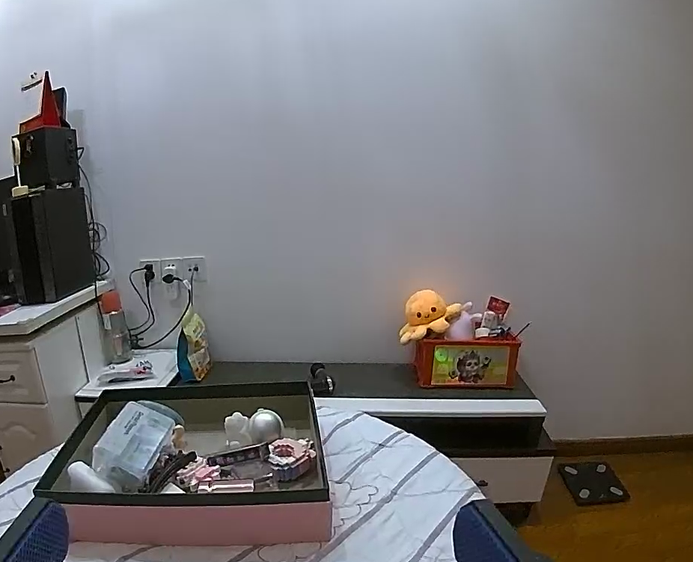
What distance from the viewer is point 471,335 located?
1417 mm

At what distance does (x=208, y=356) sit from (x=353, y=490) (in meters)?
1.201

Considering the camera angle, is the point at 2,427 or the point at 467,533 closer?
the point at 467,533

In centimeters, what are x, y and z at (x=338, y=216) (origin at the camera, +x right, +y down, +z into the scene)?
(-2.2, -21.5, 153.0)

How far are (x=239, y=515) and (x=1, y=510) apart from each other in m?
0.277

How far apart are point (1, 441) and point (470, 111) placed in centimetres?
189.6

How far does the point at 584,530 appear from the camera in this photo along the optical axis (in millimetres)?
1230

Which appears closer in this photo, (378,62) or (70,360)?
(70,360)

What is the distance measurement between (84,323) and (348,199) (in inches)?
38.06

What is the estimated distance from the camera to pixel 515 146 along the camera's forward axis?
148.2cm

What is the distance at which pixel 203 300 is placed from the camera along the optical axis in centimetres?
157.9

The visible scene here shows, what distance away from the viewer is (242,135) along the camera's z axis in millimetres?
1476

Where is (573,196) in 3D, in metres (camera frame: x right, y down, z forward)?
(0.823, -0.333, 1.510)

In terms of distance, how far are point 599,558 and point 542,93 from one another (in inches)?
60.04

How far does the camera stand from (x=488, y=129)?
1.472m

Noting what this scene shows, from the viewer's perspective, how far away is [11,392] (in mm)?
1073

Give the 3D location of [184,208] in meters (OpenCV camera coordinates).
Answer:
(-0.546, -0.267, 1.520)

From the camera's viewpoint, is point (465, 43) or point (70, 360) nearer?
point (70, 360)

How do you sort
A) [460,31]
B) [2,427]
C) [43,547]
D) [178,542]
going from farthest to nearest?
1. [460,31]
2. [2,427]
3. [178,542]
4. [43,547]

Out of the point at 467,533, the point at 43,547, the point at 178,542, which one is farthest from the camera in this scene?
the point at 178,542

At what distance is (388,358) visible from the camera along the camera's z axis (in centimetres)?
161.4

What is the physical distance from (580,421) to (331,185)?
4.346 ft

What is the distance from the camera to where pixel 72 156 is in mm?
1361
